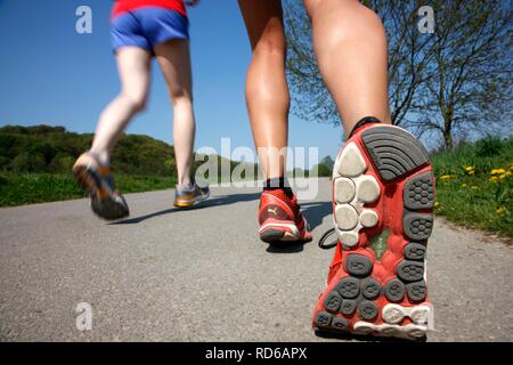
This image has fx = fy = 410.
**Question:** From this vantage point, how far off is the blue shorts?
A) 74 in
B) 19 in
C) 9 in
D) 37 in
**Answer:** A) 74 in

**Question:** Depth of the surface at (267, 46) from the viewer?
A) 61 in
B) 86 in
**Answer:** A) 61 in

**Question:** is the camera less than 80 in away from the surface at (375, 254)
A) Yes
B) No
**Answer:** A) Yes

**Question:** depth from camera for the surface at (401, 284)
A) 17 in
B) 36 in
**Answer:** B) 36 in

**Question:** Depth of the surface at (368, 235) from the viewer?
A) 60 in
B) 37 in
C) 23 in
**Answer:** B) 37 in

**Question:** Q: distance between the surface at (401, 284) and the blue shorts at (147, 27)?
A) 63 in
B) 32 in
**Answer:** A) 63 in

